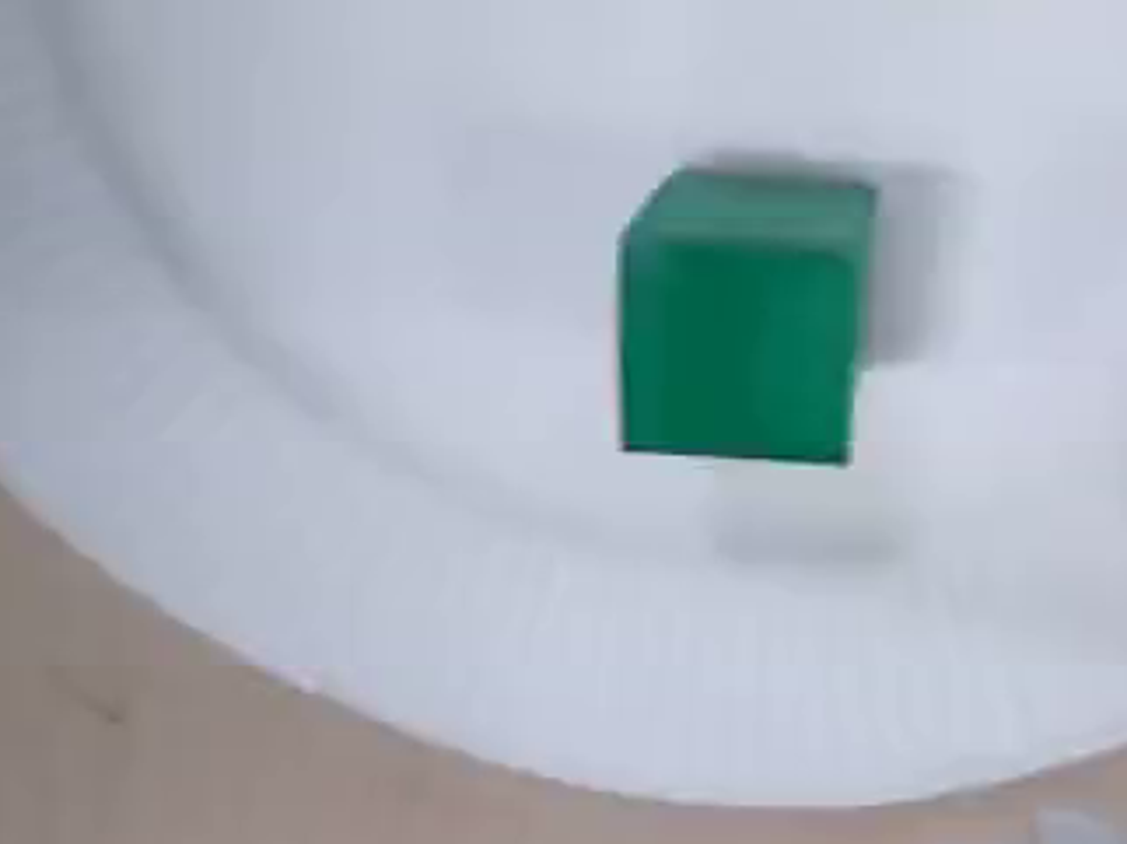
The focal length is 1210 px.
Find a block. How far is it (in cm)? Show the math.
Position in the image: (743, 267)
Edge pixels: (619, 305), (863, 325)
Apparent size = √((863 − 619)² + (325 − 305)²) = 245 px
True size ≈ 2.0 cm
Depth = focal length × true size / apparent size = 1210 × 2.0 / 245 = 9.9 cm
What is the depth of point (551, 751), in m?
0.14
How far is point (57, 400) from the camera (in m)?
0.13
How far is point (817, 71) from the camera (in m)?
0.11
